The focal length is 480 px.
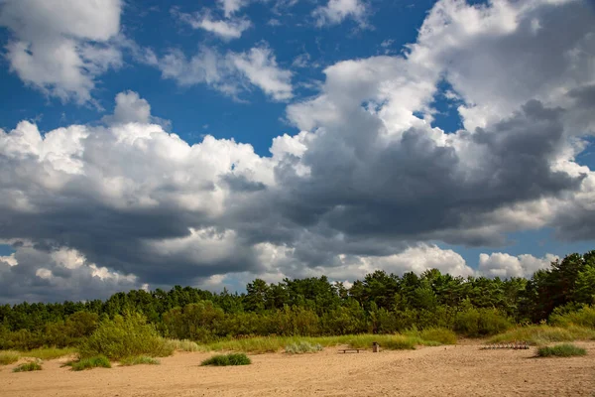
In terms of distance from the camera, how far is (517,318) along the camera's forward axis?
4462cm

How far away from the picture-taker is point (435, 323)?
35.7m

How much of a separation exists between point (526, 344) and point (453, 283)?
37.3m

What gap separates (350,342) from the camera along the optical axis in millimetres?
27500

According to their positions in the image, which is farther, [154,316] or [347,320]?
[154,316]

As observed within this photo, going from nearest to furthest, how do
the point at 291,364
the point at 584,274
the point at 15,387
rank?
the point at 15,387
the point at 291,364
the point at 584,274

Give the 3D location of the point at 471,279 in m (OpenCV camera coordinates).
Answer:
(22.29, 10.35, 61.59)

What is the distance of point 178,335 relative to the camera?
4278cm

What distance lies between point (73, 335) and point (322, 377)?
45.0 m

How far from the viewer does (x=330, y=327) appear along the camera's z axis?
39938 mm

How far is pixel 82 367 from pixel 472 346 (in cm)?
1724

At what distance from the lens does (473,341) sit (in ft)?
96.5

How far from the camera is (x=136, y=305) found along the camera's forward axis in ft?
241

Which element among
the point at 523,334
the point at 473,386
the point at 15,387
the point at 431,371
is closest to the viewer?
the point at 473,386

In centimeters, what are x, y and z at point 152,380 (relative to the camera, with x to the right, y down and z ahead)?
(-465, 582, 1539)

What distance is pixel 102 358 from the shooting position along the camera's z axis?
21562mm

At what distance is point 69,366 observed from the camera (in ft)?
75.8

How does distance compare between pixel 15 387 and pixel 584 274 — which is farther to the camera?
pixel 584 274

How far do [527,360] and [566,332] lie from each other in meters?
7.98

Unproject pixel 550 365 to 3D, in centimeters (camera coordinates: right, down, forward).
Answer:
(634, 418, 1204)

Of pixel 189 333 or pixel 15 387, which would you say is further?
pixel 189 333

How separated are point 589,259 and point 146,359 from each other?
123 feet

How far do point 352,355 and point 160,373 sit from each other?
8.64 metres
